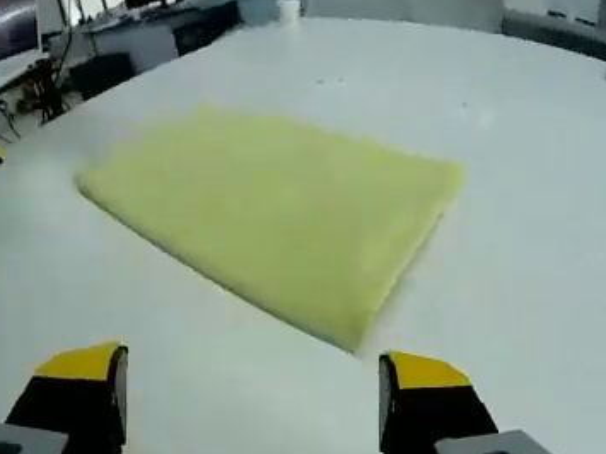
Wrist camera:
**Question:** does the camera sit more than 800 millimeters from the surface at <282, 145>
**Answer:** No.

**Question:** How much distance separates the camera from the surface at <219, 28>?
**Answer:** 2136 millimeters.

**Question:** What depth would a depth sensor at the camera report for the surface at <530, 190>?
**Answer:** 296 millimeters.

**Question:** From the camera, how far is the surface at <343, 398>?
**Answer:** 182 millimeters.

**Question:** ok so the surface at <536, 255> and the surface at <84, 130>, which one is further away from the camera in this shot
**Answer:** The surface at <84, 130>.

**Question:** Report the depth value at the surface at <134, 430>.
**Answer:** 166 millimeters.

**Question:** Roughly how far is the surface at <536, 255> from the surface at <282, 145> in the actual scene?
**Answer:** 279 millimeters.

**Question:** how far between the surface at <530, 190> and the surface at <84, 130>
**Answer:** 639 millimeters.

